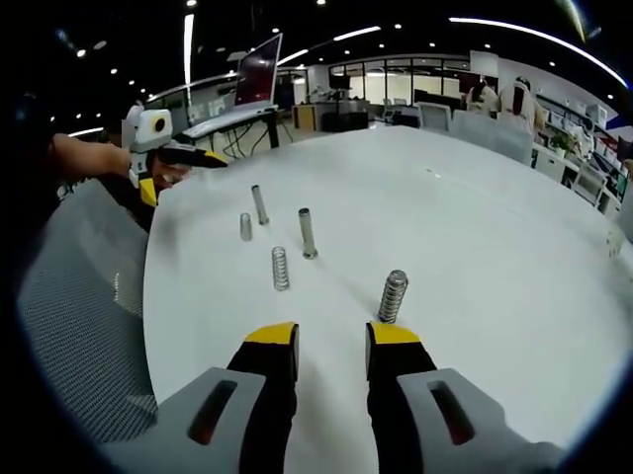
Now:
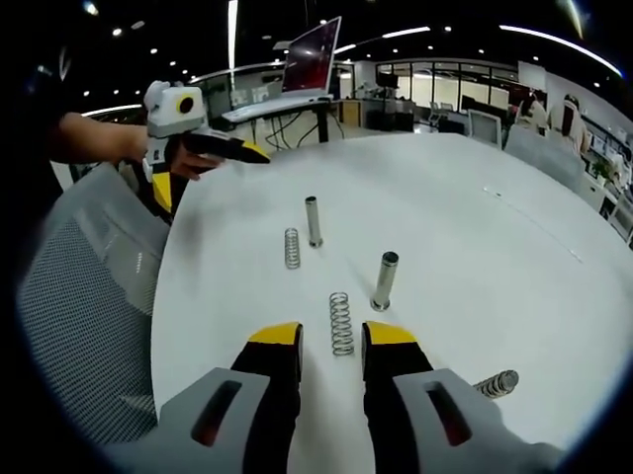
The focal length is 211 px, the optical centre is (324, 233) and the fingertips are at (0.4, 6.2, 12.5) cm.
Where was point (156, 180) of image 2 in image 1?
[143, 184]
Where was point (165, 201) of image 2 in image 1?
[153, 201]
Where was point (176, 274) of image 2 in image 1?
[161, 276]
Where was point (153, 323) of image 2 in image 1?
[145, 325]
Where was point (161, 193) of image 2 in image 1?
[149, 194]
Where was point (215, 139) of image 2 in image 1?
[183, 151]
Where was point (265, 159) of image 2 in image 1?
[225, 164]
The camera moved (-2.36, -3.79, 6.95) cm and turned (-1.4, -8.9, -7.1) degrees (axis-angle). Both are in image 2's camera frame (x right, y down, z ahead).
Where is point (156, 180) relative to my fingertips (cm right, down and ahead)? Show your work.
Match in image 1: (143, 184)
Lens distortion: too large to triangulate
Depth ~ 16.0 cm
Right of the camera ~ -17.2 cm
Down from the camera ~ -5.4 cm
From the fingertips = (right, down, depth) - fingertips = (-17.2, -5.4, 16.0) - (0.4, 6.2, 12.5) = (-17.6, -11.6, 3.5) cm
Between the fingers? no
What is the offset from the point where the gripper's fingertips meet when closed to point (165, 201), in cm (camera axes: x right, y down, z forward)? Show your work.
Match in image 1: (153, 201)
Lens distortion: too large to triangulate
Depth ~ 15.4 cm
Right of the camera ~ -14.8 cm
Down from the camera ~ -2.9 cm
From the fingertips = (right, down, depth) - fingertips = (-14.8, -2.9, 15.4) - (0.4, 6.2, 12.5) = (-15.2, -9.1, 2.9) cm
Between the fingers? no
